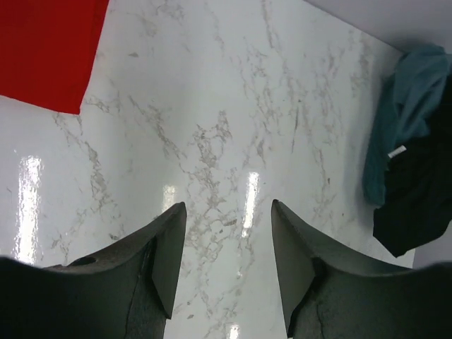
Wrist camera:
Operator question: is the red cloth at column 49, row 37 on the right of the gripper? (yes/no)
no
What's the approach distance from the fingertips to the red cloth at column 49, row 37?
~233 mm
